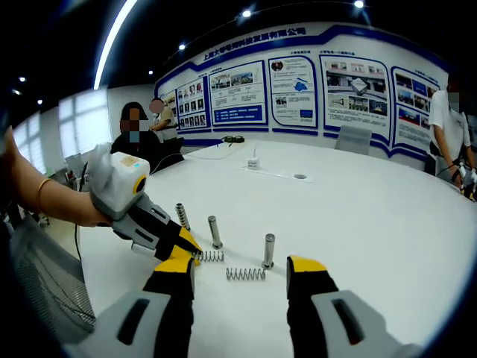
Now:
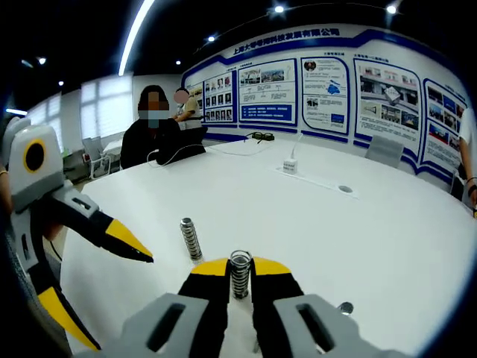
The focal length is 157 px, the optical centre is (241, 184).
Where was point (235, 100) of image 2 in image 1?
[207, 105]
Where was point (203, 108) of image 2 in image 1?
[177, 116]
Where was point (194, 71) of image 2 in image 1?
[167, 79]
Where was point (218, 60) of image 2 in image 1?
[189, 67]
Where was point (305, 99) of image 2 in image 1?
[274, 98]
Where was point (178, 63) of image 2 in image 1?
[150, 72]
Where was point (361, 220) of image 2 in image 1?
[308, 197]
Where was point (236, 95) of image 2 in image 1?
[208, 100]
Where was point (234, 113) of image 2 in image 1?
[207, 118]
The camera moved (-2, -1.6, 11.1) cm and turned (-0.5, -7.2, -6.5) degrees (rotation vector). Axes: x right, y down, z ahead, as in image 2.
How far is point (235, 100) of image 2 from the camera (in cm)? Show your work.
In image 1: (207, 105)
Lens distortion: too large to triangulate
Estimated depth ≈ 271.7 cm
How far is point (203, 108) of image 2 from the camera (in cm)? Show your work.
In image 1: (177, 116)
Lens distortion: too large to triangulate
Estimated depth ≈ 348.9 cm
